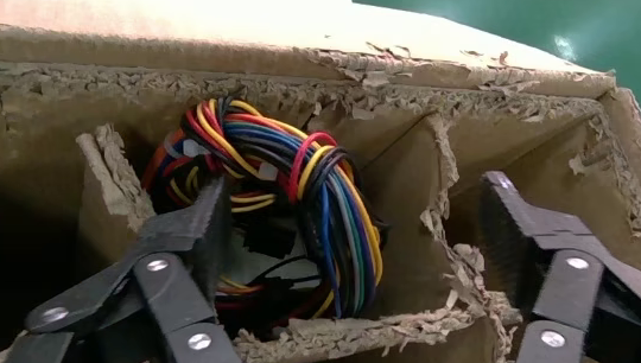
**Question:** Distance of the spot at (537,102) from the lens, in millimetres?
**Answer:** 214 mm.

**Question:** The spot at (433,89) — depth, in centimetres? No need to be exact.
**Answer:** 19 cm.

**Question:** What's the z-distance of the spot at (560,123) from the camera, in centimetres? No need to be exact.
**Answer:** 23 cm.

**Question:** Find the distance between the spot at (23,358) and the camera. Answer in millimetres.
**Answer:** 86 mm.

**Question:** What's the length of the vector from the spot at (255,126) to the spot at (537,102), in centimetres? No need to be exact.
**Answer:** 13 cm.

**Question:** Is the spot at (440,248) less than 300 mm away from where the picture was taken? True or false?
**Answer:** True.

